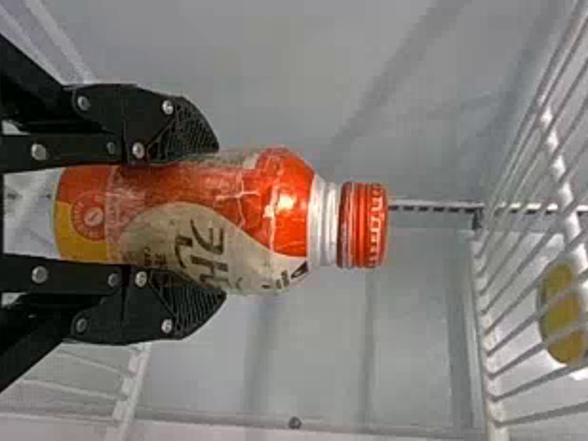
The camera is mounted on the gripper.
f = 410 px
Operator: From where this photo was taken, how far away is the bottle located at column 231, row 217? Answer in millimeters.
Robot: ~126 mm
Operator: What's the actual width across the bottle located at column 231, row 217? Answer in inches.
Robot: ~1.8 in
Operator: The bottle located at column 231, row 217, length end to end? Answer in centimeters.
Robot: ~11.9 cm
